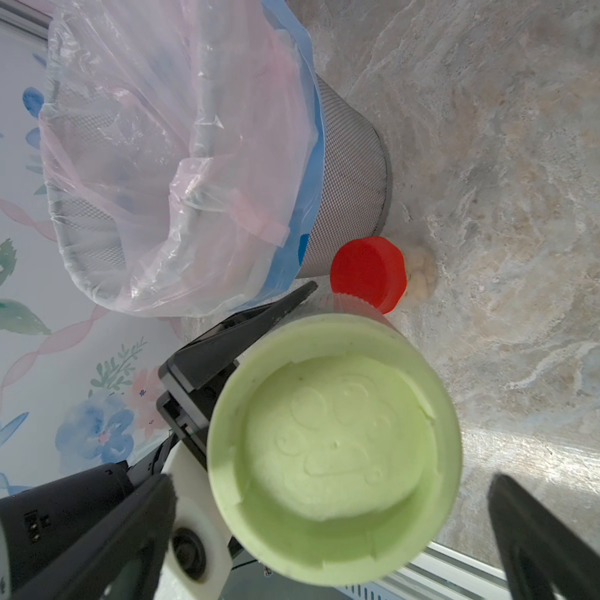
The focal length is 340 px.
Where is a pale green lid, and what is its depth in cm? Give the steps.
Location: (335, 438)
Opposite edges: (251, 348), (415, 556)
Apparent span = √((415 − 251)² + (556 − 348)²) = 265 px
Actual span ≈ 7.6 cm
Depth = focal length × actual span ÷ apparent span = 340 × 7.6 ÷ 265 = 9.8 cm
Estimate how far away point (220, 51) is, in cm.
18.0
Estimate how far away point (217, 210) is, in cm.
20.7
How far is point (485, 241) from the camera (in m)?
0.37
